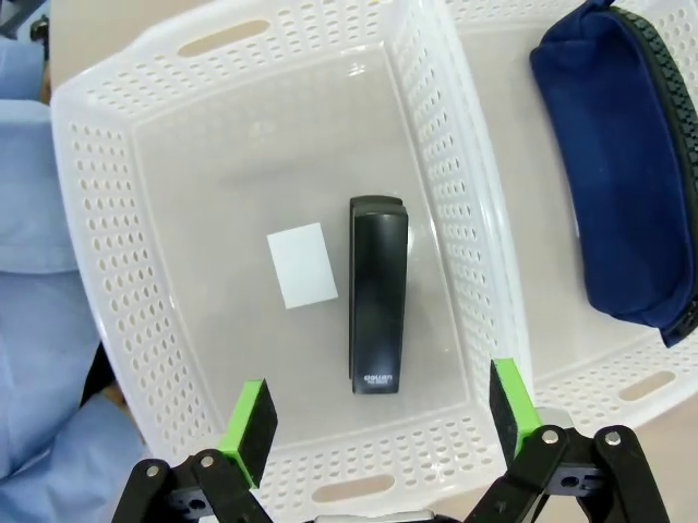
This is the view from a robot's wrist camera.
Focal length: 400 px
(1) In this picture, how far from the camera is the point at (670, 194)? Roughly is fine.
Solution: approximately 17 centimetres
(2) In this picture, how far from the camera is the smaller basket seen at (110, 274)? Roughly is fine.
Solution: approximately 19 centimetres
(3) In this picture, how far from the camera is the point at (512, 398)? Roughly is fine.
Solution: approximately 11 centimetres
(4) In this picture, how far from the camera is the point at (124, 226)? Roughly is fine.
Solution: approximately 21 centimetres
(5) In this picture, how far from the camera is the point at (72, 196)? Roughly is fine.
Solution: approximately 17 centimetres
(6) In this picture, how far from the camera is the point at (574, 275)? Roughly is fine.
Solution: approximately 26 centimetres
